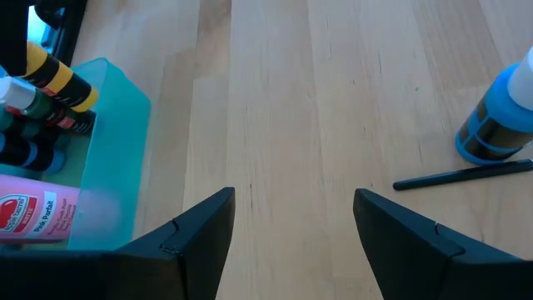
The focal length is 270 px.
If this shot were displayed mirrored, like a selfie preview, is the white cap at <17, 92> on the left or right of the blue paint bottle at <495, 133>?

Right.

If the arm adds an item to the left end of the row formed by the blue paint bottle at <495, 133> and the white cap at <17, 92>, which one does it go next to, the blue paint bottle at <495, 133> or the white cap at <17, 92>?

The white cap.

